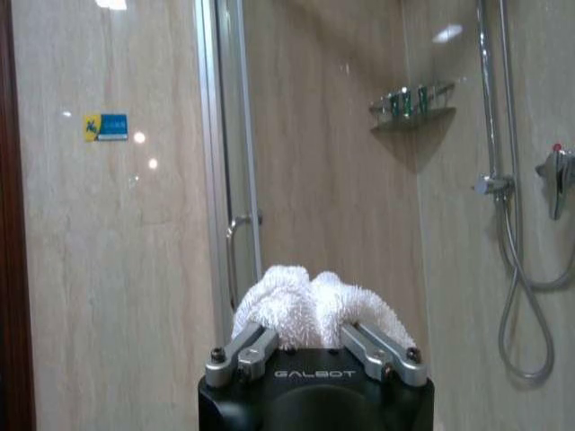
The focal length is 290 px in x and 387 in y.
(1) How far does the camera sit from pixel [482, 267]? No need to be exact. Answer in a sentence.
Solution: The estimated depth of pixel [482, 267] from the camera is 38 in.
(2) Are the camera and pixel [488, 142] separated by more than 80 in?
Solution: Nope.
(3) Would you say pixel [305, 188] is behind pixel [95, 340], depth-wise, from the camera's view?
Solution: Yep.
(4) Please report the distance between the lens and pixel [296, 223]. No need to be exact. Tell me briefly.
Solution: The range from the camera to pixel [296, 223] is 42 in.
